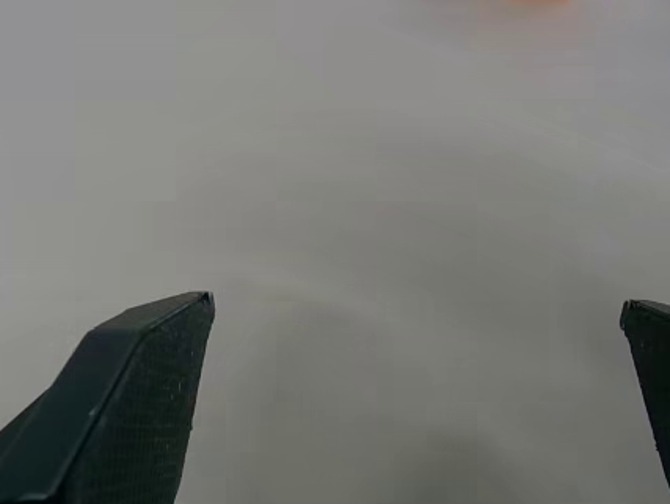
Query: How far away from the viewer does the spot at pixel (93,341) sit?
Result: 7.4 centimetres
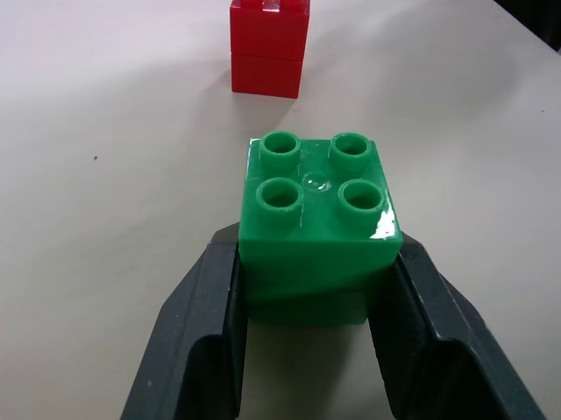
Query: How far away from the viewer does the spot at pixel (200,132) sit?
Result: 16.0 centimetres
